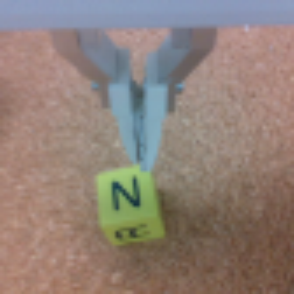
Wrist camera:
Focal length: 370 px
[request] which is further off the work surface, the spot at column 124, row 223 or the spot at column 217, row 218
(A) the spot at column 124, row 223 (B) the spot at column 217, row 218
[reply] A
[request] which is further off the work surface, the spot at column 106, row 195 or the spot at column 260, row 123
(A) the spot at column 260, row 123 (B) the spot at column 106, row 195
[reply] B
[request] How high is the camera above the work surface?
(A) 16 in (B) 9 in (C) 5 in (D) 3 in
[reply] B
